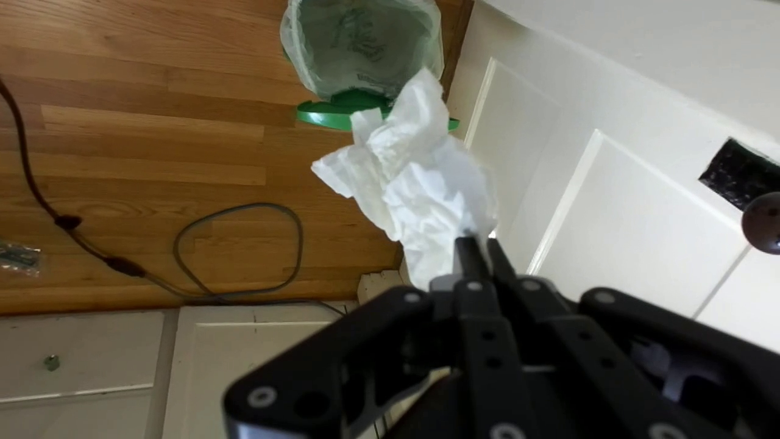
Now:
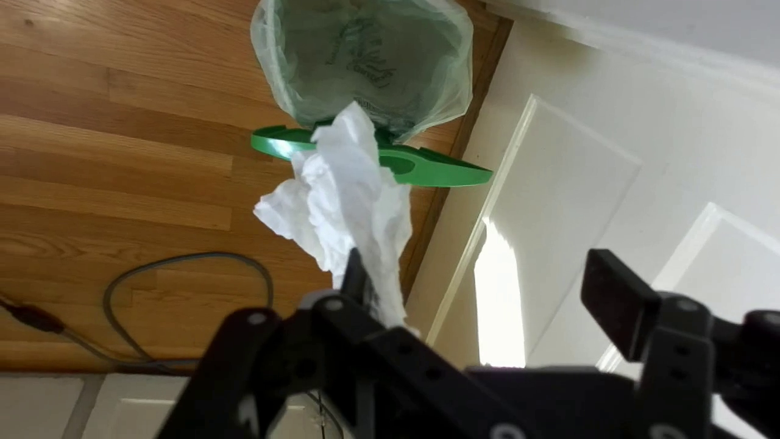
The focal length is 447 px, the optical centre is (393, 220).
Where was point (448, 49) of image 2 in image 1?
[423, 31]
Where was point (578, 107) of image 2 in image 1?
[522, 66]
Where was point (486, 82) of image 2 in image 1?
[458, 47]
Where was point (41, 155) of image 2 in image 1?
[121, 138]
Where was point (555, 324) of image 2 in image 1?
[516, 227]
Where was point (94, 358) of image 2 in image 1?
[169, 295]
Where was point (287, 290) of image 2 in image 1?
[314, 230]
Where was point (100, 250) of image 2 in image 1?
[168, 209]
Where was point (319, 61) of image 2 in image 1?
[326, 46]
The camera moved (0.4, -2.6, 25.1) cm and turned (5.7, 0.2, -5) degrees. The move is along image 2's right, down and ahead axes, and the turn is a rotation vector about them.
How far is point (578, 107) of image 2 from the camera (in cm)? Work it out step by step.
Same point in image 1: (522, 66)
Lens distortion: small
With the camera's turn undone = (522, 66) rotated by (-5.7, -0.2, 5) degrees = (527, 126)
Shift in x = 527 − 578 = -51 px
Pixels from centre = 527 − 393 = 134 px
Depth = (focal length × move right − pixels from centre × move ahead) ÷ shift = (447 × 0.4 − 134 × 25.1) ÷ (-51) = (178.8 − 3363.4) ÷ (-51) = -3184.6 ÷ (-51) = 62.4 cm
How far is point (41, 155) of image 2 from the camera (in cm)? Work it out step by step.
Same point in image 1: (121, 138)
Lens distortion: small
With the camera's turn undone = (121, 138) rotated by (-5.7, -0.2, 5) degrees = (129, 160)
Shift in x = 129 − 41 = 88 px
Pixels from centre = 129 − 393 = -264 px
Depth = (focal length × move right − pixels from centre × move ahead) ÷ shift = (447 × 0.4 − (-264) × 25.1) ÷ 88 = (178.8 − (-6626.4)) ÷ 88 = 6805.2 ÷ 88 = 77.3 cm
